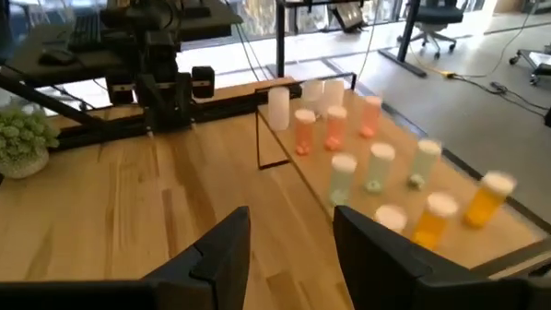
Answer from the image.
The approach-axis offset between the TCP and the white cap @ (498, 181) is 0.185 meters.
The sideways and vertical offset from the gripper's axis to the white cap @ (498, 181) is 0.226 meters right and 0.066 meters down.
